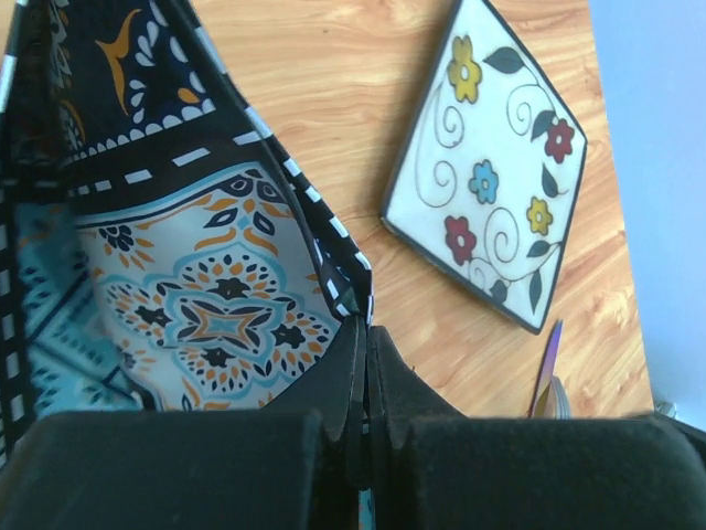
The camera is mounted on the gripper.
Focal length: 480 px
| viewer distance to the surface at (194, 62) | 11.6 centimetres. |
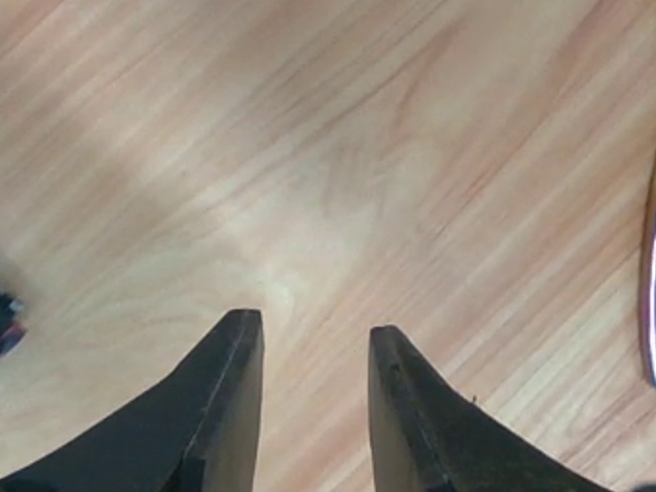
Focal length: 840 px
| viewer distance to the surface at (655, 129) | 22.5 centimetres. |
